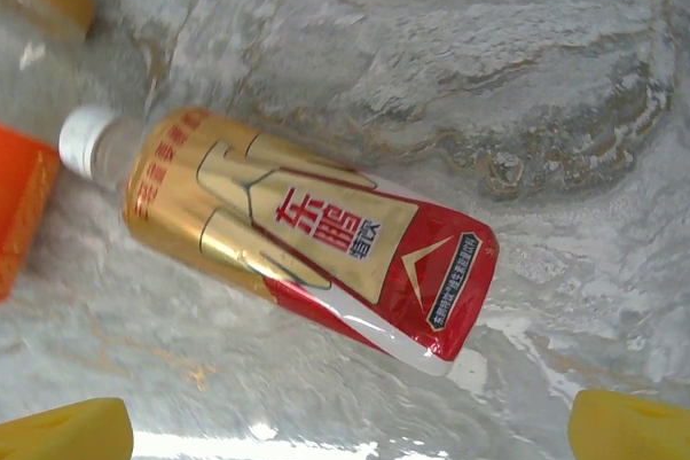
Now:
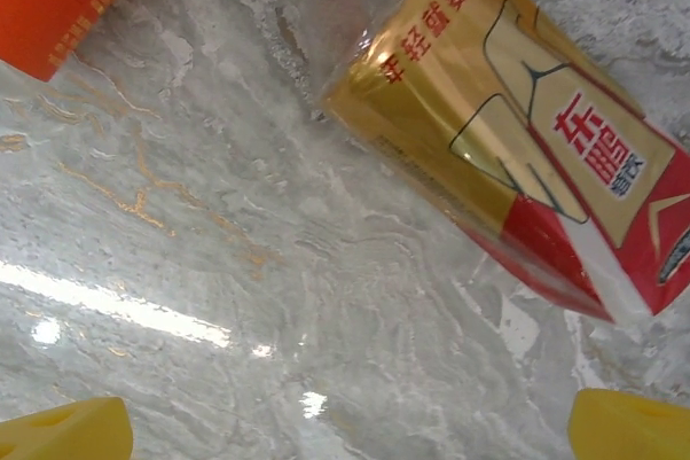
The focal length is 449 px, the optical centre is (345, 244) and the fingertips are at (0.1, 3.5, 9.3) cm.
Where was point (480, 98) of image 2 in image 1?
[206, 214]
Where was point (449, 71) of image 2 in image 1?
[177, 203]
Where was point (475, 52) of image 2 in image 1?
[192, 184]
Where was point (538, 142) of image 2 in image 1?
[264, 234]
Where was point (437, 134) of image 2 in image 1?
[192, 248]
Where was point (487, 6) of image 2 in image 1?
[197, 151]
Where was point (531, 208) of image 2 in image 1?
[280, 285]
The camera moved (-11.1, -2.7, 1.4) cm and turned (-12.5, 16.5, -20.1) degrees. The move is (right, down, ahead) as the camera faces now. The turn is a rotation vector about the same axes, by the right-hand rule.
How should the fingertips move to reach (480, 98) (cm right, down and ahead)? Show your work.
In image 1: (206, 214)
Lens distortion: small
Without the rotation = (206, 214) rotated by (12.5, -16.5, 20.1) degrees = (78, 19)
Shift in x = 78 − 480 = -402 px
Pixels from centre = 78 − 345 = -267 px
Depth = (focal length × move right − pixels from centre × move ahead) ÷ shift = (449 × (-11.1) − (-267) × 1.4) ÷ (-402) = (-4983.9 − (-373.8)) ÷ (-402) = -4610.1 ÷ (-402) = 11.5 cm
Right of the camera = (x − centre x) × depth ÷ focal length = (480 − 345) × 11.5 ÷ 449 = 3.5 cm
Down from the camera = (y − centre y) × depth ÷ focal length = (98 − 244) × 11.5 ÷ 449 = -3.7 cm
From the fingertips = (right, down, depth) − fingertips = (3.5, -3.7, 11.5) − (0.1, 3.5, 9.3) = (3.4, -7.2, 2.2) cm
Is that point where the fingertips would close? no
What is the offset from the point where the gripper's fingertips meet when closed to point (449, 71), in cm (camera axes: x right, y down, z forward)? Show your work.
In image 1: (177, 203)
Lens distortion: small
Without the rotation = (177, 203) rotated by (12.5, -16.5, 20.1) degrees = (43, -11)
Shift in x = 43 − 449 = -406 px
Pixels from centre = 43 − 345 = -302 px
Depth = (focal length × move right − pixels from centre × move ahead) ÷ shift = (449 × (-11.1) − (-302) × 1.4) ÷ (-406) = (-4983.9 − (-422.8)) ÷ (-406) = -4561.1 ÷ (-406) = 11.2 cm
Right of the camera = (x − centre x) × depth ÷ focal length = (449 − 345) × 11.2 ÷ 449 = 2.6 cm
Down from the camera = (y − centre y) × depth ÷ focal length = (71 − 244) × 11.2 ÷ 449 = -4.3 cm
From the fingertips = (right, down, depth) − fingertips = (2.6, -4.3, 11.2) − (0.1, 3.5, 9.3) = (2.5, -7.8, 1.9) cm
Is that point where the fingertips would close? no
